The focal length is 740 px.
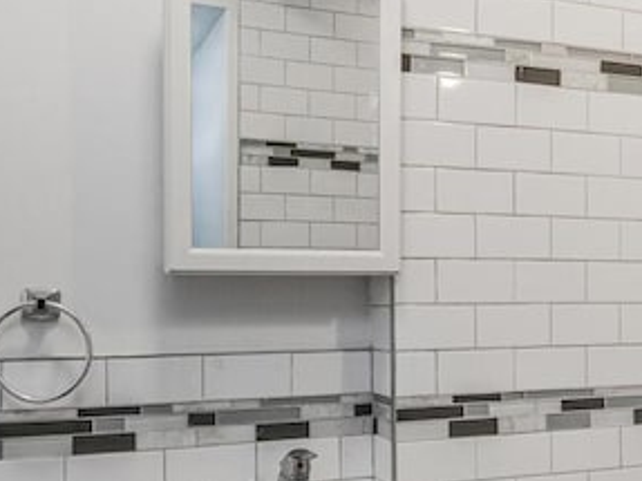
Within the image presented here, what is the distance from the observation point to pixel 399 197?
143cm

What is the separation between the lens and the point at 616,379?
5.28 feet

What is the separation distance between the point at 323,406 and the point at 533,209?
588 mm

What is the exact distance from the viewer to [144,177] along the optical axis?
1.36 metres

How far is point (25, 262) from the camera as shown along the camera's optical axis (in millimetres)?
1273

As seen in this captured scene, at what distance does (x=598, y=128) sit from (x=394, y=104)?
19.1 inches

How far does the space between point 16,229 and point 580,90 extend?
1167 mm

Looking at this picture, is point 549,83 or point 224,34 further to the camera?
point 549,83

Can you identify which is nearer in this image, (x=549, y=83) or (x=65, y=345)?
(x=65, y=345)

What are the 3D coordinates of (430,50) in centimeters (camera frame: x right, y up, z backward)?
(21, 37, -150)

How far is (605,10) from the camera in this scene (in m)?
1.65

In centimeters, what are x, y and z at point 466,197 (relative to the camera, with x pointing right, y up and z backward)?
(28, 8, -150)

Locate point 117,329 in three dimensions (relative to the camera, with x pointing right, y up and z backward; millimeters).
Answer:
(-379, -166, -1324)

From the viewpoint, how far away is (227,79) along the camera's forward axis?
1.34m

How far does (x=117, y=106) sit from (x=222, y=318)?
1.46 feet

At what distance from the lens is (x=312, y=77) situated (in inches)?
55.0

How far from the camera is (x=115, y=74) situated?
1.35m

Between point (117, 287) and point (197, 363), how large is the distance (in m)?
0.21

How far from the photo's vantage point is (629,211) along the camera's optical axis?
1642mm

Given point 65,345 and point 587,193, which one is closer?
point 65,345

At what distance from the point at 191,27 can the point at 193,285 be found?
0.47m
